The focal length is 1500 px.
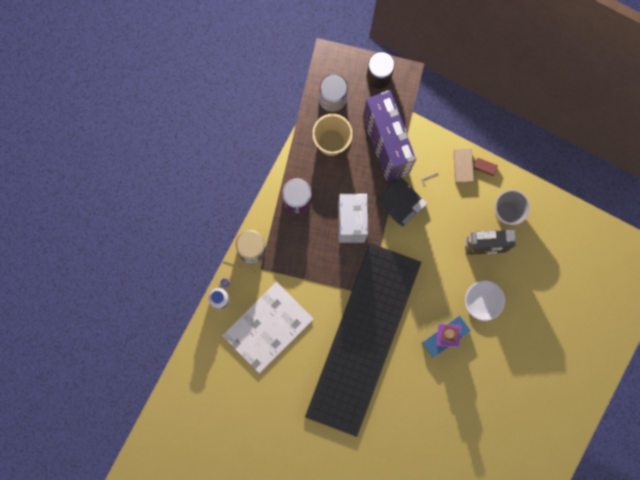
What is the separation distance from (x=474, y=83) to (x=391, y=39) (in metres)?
0.27

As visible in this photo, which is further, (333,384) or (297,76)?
(297,76)

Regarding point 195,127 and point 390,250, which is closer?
point 390,250

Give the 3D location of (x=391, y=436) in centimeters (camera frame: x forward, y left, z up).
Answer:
(347.5, -16.6, -45.5)

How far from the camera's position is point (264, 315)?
11.445 ft

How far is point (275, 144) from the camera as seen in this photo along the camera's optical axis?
14.604ft

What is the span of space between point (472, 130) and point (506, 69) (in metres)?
0.42

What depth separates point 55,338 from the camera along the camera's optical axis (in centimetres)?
438.1

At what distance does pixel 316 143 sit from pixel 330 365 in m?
0.51

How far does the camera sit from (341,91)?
3.43 m

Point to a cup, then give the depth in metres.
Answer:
(512, 207), 3.532 metres

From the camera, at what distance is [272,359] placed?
3478 millimetres

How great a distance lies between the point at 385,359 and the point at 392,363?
0.03 metres

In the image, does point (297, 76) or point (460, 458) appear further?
point (297, 76)

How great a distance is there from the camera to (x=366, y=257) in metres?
3.50

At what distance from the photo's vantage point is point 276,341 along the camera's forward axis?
3.48 meters

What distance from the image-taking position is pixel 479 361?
3496 mm

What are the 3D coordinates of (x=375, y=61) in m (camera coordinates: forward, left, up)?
(3.432, -0.127, 0.408)

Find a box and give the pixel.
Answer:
[401, 202]
